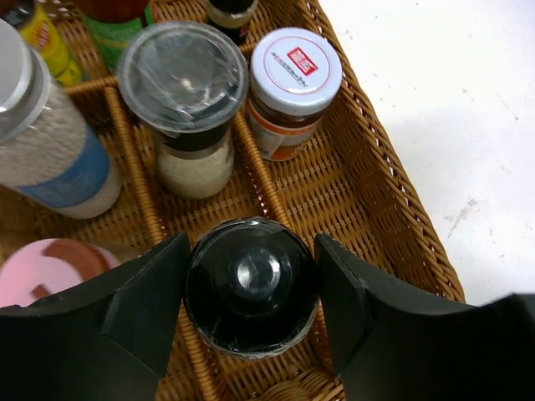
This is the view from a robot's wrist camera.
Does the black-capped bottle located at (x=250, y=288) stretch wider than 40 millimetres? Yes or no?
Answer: Yes.
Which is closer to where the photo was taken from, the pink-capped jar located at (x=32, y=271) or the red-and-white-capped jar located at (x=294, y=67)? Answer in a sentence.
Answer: When the pink-capped jar located at (x=32, y=271) and the red-and-white-capped jar located at (x=294, y=67) are compared by distance to the camera, the closer is the pink-capped jar.
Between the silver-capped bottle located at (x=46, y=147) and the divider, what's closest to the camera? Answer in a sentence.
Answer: When the silver-capped bottle located at (x=46, y=147) and the divider are compared by distance to the camera, the closer is the silver-capped bottle.
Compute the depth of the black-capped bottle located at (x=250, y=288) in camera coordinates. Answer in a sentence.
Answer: The distance from the camera to the black-capped bottle located at (x=250, y=288) is 120 millimetres.
